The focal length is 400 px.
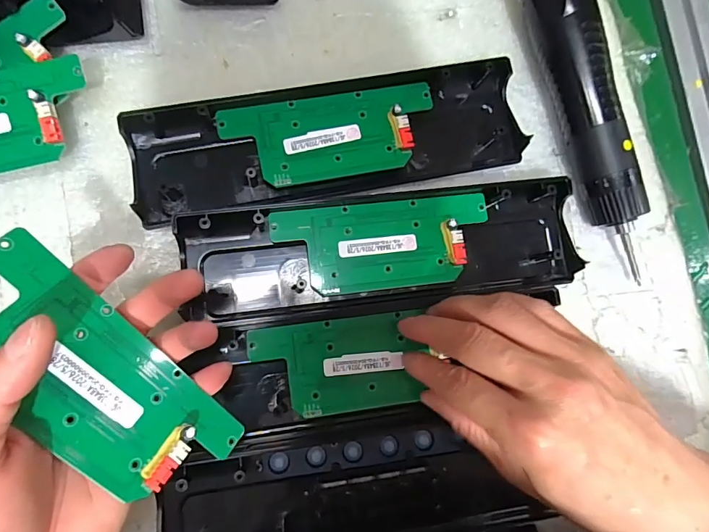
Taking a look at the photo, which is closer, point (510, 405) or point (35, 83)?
point (510, 405)

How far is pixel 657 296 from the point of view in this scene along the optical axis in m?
0.292

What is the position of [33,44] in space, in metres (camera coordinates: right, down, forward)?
(-0.184, -0.127, 0.219)

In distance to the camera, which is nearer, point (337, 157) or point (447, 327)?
point (447, 327)

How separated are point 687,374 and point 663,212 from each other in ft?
0.367

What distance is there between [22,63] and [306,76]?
0.544ft

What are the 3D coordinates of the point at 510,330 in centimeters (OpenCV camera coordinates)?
(7.3, 3.1, 19.8)

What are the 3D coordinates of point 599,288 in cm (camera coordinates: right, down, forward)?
(16.4, 1.5, 28.6)

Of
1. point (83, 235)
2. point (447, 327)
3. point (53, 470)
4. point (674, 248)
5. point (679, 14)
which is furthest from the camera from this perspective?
point (679, 14)

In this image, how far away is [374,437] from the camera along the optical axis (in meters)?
0.244

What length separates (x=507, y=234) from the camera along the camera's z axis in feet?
0.917

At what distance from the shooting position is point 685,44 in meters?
0.329

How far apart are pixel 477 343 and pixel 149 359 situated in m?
0.154

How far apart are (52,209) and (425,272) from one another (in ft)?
0.762

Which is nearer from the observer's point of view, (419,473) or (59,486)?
(59,486)

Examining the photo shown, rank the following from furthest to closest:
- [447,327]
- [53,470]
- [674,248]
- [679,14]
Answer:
1. [679,14]
2. [674,248]
3. [447,327]
4. [53,470]

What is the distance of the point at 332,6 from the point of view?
27.8cm

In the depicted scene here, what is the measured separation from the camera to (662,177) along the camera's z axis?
30.5 centimetres

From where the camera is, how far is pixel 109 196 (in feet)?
0.789

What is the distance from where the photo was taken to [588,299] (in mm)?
285

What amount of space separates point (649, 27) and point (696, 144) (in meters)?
0.097

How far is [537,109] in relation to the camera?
0.293 metres
